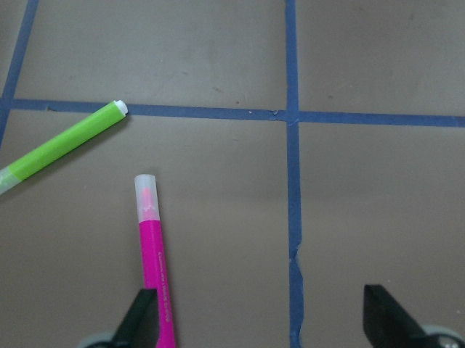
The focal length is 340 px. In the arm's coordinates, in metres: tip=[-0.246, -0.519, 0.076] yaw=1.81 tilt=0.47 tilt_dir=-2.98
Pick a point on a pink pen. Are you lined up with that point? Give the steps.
Pink pen: at (153, 268)
Spot straight below the gripper: (247, 297)
Gap right in the picture: about -0.065 m
Gap up in the picture: about 0.020 m
Picture right, in the arm's axes = (cos(yaw), sin(yaw)) = (cos(1.81), sin(1.81)) = (-0.237, 0.972)
Picture up, in the arm's axes = (-sin(yaw), cos(yaw)) = (-0.972, -0.237)
Move = gap right * picture right + gap up * picture up = -0.065 * (-0.237, 0.972) + 0.020 * (-0.972, -0.237) = (-0.004, -0.068) m
Goal = tip + move = (-0.246, -0.519) + (-0.004, -0.068) = (-0.250, -0.587) m
Length of the move = sqrt((-0.004)^2 + (-0.068)^2) = 0.068 m
Lined up (within 0.02 m)? 0.068 >= 0.02, so no
